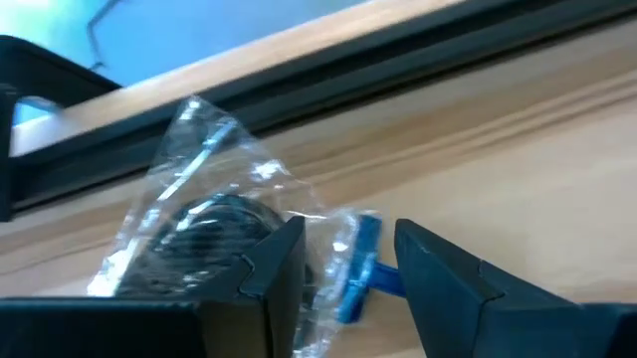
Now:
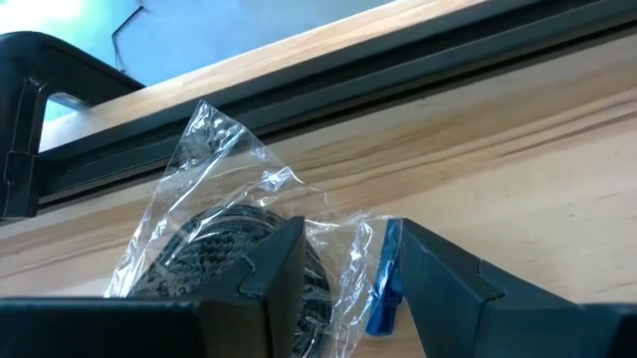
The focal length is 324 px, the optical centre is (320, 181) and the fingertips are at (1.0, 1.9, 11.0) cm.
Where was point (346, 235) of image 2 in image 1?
[331, 227]
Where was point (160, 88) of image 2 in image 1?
[139, 88]
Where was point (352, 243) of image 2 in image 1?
[336, 234]
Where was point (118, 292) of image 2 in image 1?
[106, 285]
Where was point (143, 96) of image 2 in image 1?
[122, 97]
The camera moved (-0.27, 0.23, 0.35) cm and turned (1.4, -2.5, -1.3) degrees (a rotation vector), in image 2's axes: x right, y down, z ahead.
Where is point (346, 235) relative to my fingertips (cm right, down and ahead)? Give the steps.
In image 1: (331, 227)
Lens distortion: small
With the camera's turn undone = (331, 227) rotated by (-1.4, 2.5, 1.3) degrees = (344, 236)
Disparity in x = 344 - 346 = -2 px, too small to triangulate
Depth by eye ≈ 12.1 cm
Right of the camera = (x - centre x) · depth / focal length = (346 - 320) · 12.1 / 324 = 1.0 cm
Down from the camera = (y - centre y) · depth / focal length = (235 - 181) · 12.1 / 324 = 2.0 cm
From the fingertips = (right, down, depth) - fingertips = (1.0, 2.0, 12.1) - (1.0, 1.9, 11.0) = (0.0, 0.1, 1.1) cm
Between the fingers? maybe
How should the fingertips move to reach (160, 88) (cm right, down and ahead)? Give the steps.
In image 1: (139, 88)
Lens distortion: small
With the camera's turn undone = (139, 88) rotated by (-1.4, 2.5, 1.3) degrees = (160, 95)
Disparity in y = 95 - 88 = 7 px, too small to triangulate
Depth by eye ≈ 14.0 cm
Right of the camera = (x - centre x) · depth / focal length = (160 - 320) · 14.0 / 324 = -6.9 cm
Down from the camera = (y - centre y) · depth / focal length = (88 - 181) · 14.0 / 324 = -4.0 cm
From the fingertips = (right, down, depth) - fingertips = (-6.9, -4.0, 14.0) - (1.0, 1.9, 11.0) = (-7.9, -5.9, 3.0) cm
Between the fingers? no
